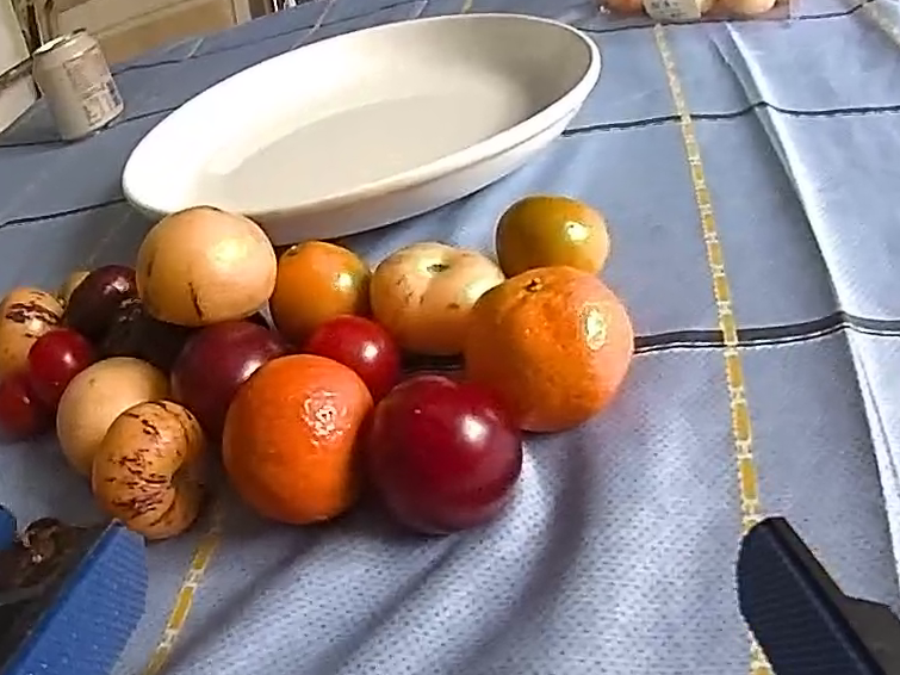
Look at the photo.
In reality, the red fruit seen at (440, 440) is 3.8 centimetres wide.
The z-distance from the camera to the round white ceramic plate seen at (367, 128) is 41.0 centimetres.
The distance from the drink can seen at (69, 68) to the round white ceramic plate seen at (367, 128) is 32.5 centimetres.
